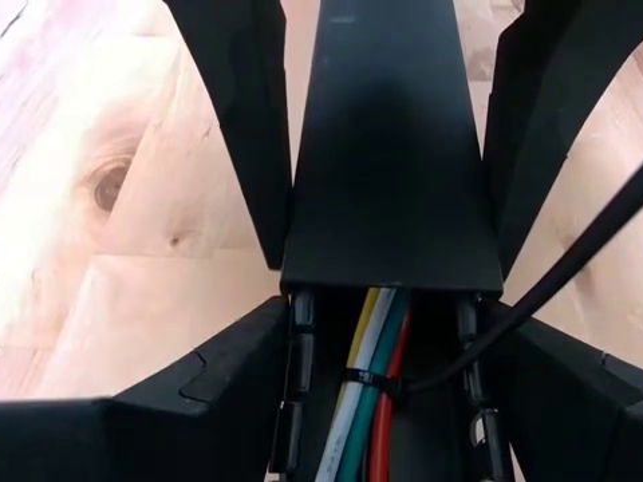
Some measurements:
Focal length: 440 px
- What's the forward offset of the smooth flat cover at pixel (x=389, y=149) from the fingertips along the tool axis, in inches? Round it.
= 1
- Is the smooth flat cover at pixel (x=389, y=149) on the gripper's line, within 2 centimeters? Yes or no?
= no
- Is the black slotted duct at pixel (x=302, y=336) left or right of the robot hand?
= left
